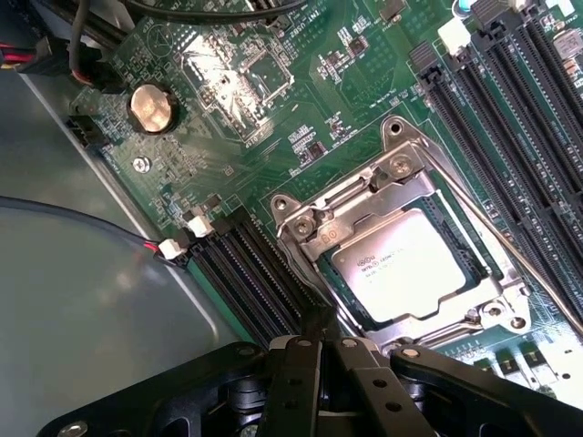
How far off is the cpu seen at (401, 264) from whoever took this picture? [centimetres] Estimated at 14.4 cm.
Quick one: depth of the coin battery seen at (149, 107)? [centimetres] Depth: 15.4 cm.
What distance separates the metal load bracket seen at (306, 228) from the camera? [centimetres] I'd estimate 15.3 cm.
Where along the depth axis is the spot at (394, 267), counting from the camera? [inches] Depth: 5.7 in.
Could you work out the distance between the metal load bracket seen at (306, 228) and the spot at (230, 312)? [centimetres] About 6.4 cm.
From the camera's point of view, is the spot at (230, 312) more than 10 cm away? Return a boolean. True
